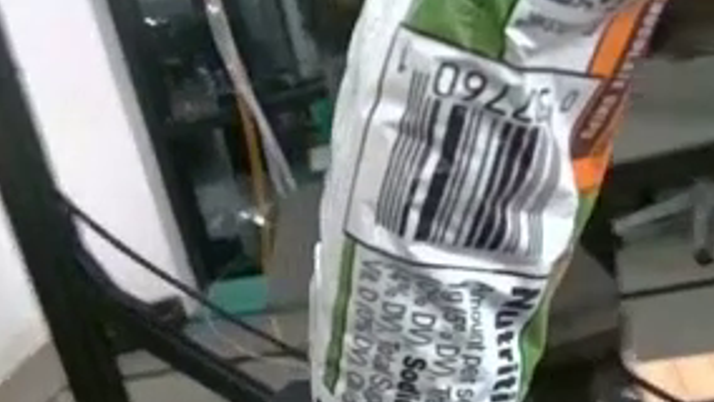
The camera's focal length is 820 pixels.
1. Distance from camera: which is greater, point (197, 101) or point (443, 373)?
point (197, 101)
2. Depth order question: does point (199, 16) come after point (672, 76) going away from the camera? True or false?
true
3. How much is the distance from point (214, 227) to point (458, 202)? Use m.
roughly 4.00 m
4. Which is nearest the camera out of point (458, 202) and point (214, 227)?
point (458, 202)
